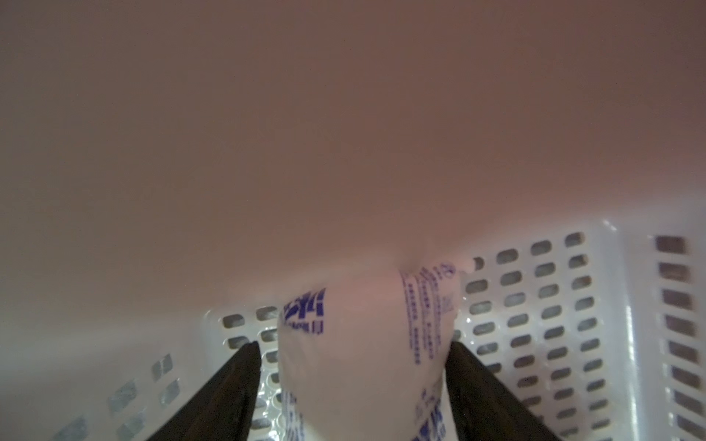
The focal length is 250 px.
The horizontal offset in the image from the tool tip to the white perforated plastic basket seen at x=582, y=311 is 10.8 centimetres right.
The remaining forward travel before the fingers are even with the white perforated plastic basket seen at x=582, y=311 is 2.3 centimetres.
